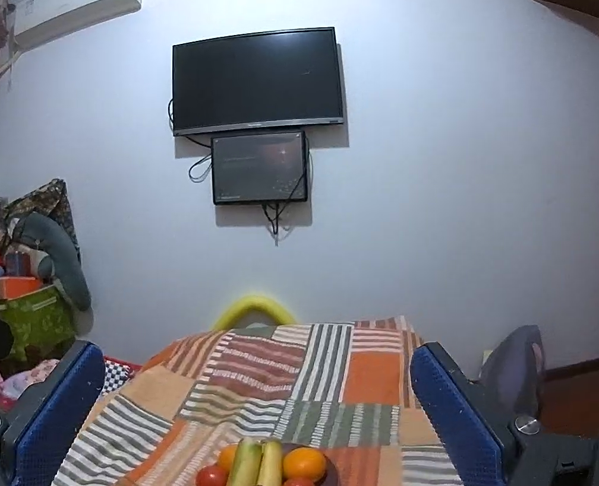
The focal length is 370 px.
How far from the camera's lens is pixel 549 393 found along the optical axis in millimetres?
1482

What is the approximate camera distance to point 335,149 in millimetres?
1520

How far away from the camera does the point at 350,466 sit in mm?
489

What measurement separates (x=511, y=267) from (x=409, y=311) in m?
0.551

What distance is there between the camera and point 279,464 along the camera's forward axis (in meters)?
0.444

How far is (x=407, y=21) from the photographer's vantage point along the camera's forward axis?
1.427 m

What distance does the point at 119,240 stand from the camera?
162.3 centimetres

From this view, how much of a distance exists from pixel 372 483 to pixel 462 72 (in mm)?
1635

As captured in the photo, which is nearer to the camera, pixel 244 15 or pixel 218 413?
pixel 218 413

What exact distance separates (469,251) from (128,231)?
5.203 feet

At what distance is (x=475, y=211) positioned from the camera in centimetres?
151.4

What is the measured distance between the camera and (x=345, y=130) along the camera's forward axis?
4.950 ft

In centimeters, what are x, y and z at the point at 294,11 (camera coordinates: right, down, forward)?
(0.6, -106.5, 145.2)

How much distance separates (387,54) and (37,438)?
171.7cm

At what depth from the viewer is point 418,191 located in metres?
1.519

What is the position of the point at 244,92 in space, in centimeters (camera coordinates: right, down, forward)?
(-21.9, -63.5, 144.1)

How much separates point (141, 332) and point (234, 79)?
50.47 inches

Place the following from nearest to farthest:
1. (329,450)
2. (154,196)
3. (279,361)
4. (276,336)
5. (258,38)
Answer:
(329,450), (279,361), (276,336), (258,38), (154,196)

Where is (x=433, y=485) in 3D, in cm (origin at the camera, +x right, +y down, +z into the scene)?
(20.7, 34.8, 42.4)

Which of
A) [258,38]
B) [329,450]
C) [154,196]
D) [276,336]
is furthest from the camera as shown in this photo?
[154,196]

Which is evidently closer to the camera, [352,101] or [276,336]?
[276,336]

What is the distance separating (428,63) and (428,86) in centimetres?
11.5
